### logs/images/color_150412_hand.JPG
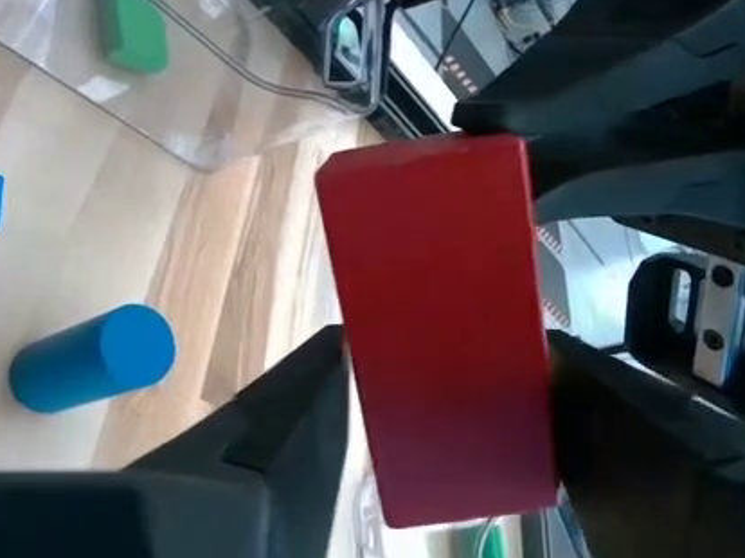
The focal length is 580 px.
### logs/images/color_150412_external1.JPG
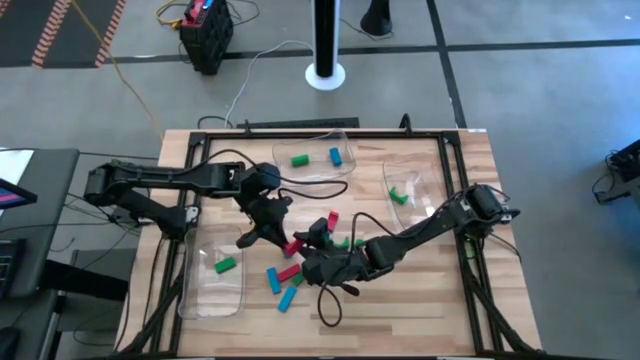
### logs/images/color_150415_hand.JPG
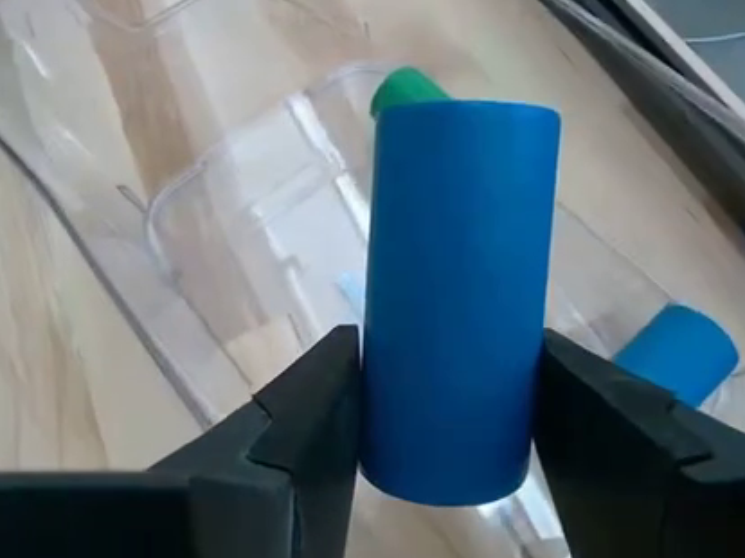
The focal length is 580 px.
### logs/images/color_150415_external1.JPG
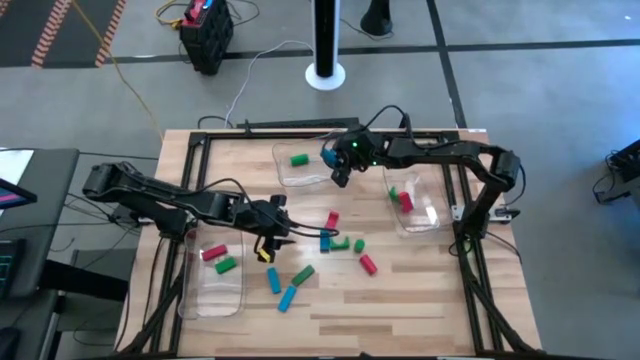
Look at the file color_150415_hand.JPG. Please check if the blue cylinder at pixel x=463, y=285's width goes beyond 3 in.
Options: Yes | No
No
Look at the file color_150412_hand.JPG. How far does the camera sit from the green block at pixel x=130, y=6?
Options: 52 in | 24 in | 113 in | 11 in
11 in
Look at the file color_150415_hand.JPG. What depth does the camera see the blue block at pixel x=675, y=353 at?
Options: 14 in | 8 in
8 in
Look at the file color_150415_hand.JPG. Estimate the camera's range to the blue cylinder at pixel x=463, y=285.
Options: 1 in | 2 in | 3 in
3 in
